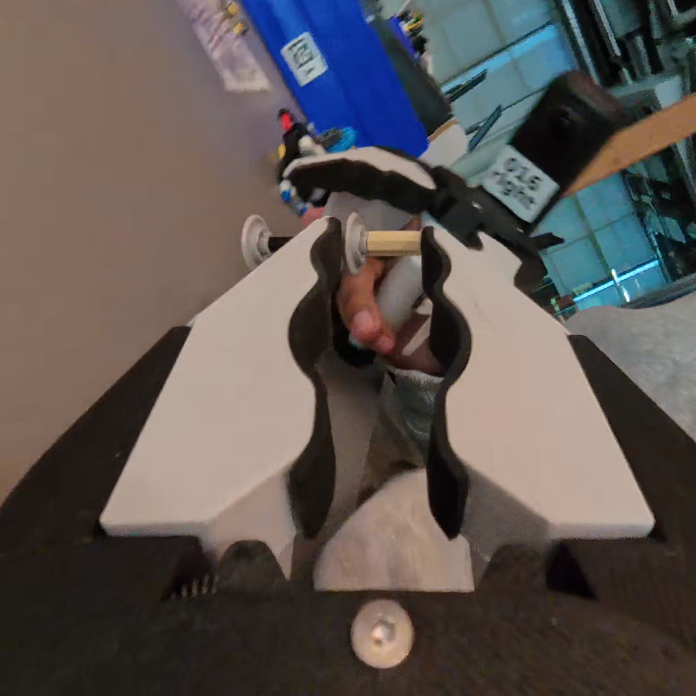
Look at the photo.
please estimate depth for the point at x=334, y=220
approx. 13.2 cm
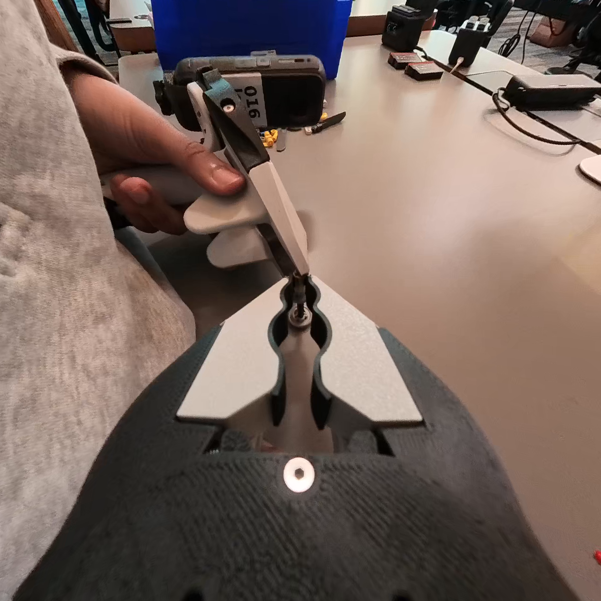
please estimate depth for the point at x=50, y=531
approx. 7.0 cm
